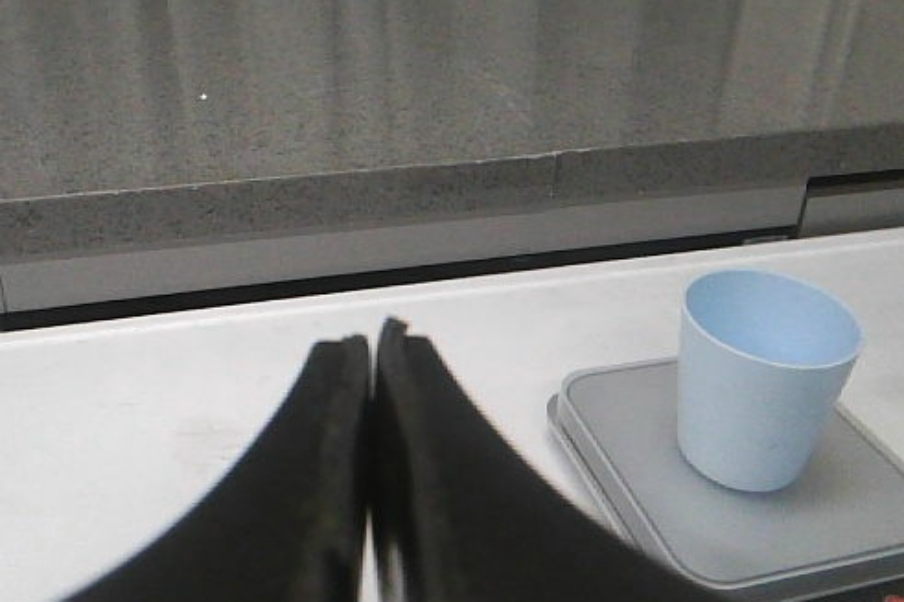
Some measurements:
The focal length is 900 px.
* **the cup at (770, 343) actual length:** 9.9 cm
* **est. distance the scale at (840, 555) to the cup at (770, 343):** 9.3 cm
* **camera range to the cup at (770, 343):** 42.8 cm
